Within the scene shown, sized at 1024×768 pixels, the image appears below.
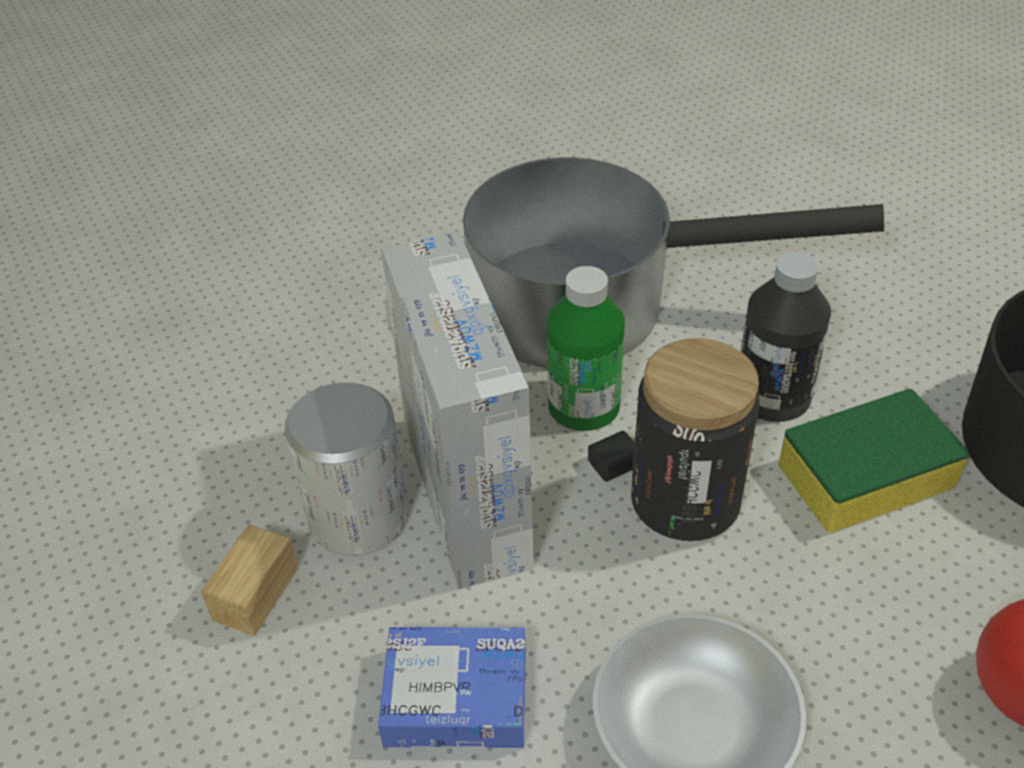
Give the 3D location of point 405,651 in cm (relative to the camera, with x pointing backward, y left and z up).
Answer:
(-74.8, 6.9, -17.2)

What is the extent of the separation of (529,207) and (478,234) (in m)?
0.063

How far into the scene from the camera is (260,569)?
0.785 meters

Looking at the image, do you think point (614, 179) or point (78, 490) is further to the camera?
point (614, 179)

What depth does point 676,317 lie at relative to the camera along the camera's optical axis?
1.004 metres

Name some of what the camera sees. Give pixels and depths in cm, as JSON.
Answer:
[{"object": "box", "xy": [454, 688], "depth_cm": 72.8}, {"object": "bowl", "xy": [698, 698], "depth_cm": 74.5}]

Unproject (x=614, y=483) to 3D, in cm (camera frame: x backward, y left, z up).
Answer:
(-87.7, -7.7, -7.5)

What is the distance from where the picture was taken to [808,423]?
2.819 ft

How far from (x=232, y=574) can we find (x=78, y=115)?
0.692 meters

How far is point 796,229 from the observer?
0.915m

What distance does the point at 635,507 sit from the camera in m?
0.846

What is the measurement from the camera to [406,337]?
76.0 cm

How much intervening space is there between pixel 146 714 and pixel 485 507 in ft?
0.845

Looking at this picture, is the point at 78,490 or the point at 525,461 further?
the point at 78,490

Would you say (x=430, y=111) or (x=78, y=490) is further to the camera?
(x=430, y=111)

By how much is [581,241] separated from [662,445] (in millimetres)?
347

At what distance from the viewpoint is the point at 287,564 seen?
810 millimetres

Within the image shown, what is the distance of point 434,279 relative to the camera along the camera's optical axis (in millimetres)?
761
